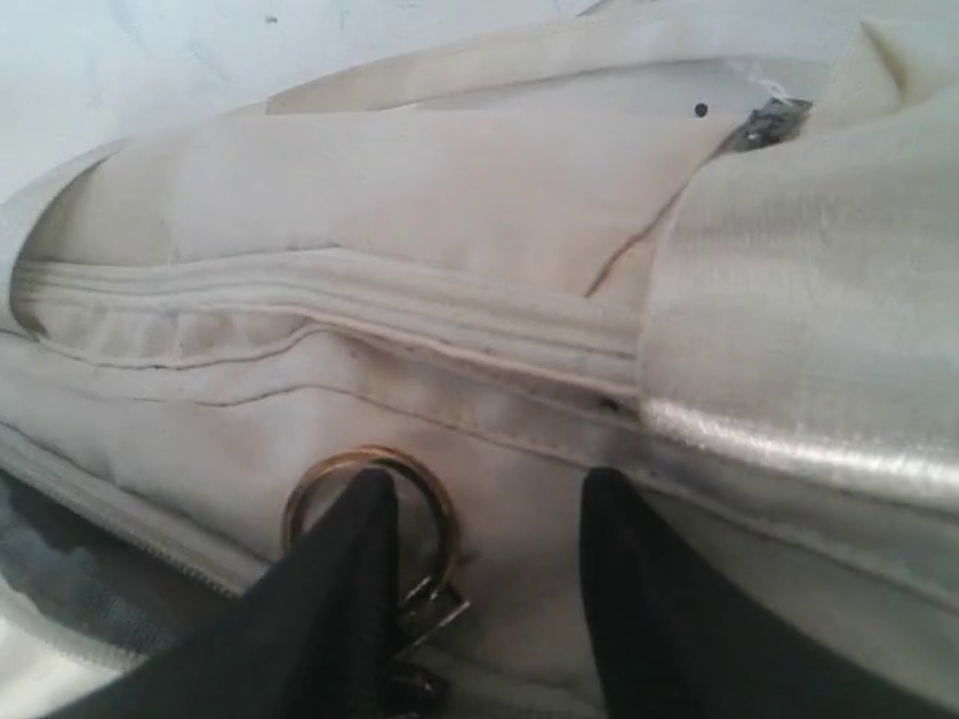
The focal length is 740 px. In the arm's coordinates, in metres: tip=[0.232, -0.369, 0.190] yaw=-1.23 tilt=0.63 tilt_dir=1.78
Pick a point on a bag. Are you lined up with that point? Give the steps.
Bag: pixel (495, 261)
Where the gripper would land, going straight down: (499, 513)
Gap right in the picture ≈ -0.012 m
Gap up in the picture ≈ 0.039 m
Picture right, in the arm's axes = (cos(yaw), sin(yaw)) = (cos(-1.23), sin(-1.23)) = (0.334, -0.942)
Picture up, in the arm's axes = (-sin(yaw), cos(yaw)) = (0.942, 0.334)
Move = gap right × picture right + gap up × picture up = -0.012 × (0.334, -0.942) + 0.039 × (0.942, 0.334) = (0.033, 0.024) m
Target = tip + move = (0.232, -0.369) + (0.033, 0.024) = (0.265, -0.345) m
Length of the move = √(0.033² + 0.024²) = 0.041 m
Lined up (within 0.02 m)? 0.041 ≥ 0.02, so no
